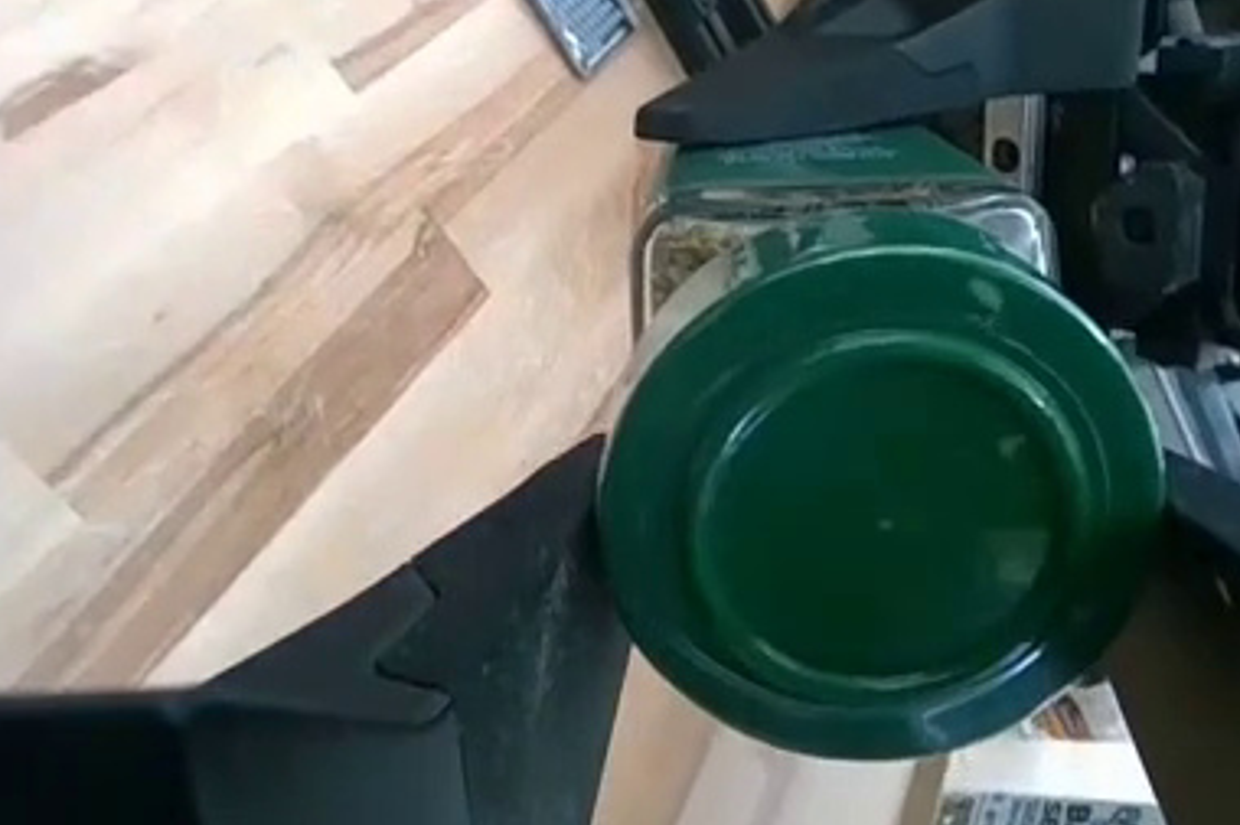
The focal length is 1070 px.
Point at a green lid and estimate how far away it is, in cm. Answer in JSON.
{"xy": [882, 497], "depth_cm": 8.2}
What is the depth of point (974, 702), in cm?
8.5
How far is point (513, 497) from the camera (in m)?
0.085
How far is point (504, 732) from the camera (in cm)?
6.5
